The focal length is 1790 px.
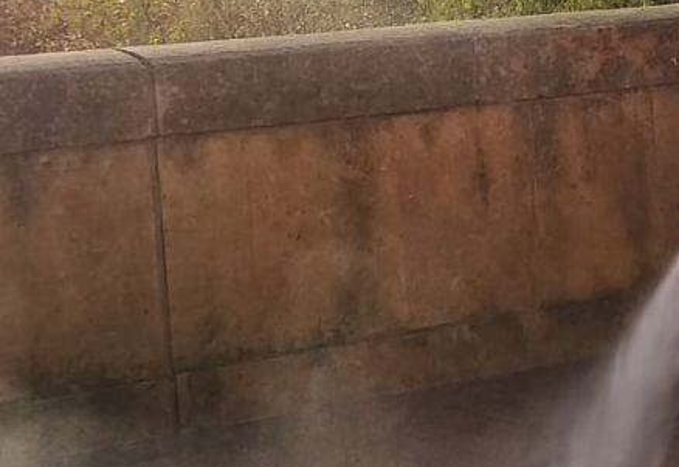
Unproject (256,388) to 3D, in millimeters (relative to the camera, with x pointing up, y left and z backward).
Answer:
(-468, 250, -5441)

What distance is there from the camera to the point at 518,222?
19.1 feet

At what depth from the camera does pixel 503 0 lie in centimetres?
1689

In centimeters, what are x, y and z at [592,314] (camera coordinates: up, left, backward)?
(-27, -85, -599)

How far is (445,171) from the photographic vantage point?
5663 millimetres

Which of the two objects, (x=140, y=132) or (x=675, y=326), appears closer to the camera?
(x=140, y=132)

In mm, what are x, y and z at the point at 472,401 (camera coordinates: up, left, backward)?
(-519, -411, -5547)

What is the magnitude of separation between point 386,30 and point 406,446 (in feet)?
4.78

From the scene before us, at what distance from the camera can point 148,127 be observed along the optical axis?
17.0 feet

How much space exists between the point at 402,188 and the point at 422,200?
3.2 inches

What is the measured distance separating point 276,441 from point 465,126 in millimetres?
1200

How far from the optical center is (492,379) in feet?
19.0

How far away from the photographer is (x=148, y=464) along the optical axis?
5040 millimetres

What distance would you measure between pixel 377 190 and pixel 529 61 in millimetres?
687

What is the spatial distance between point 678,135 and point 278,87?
5.00ft

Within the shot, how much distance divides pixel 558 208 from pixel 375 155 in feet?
2.38

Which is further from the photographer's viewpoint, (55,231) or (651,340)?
(651,340)

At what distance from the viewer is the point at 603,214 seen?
5.97 metres

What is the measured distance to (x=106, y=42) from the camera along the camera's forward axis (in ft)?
37.9

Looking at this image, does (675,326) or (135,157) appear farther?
(675,326)

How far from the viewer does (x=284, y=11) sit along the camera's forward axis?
15.7 meters
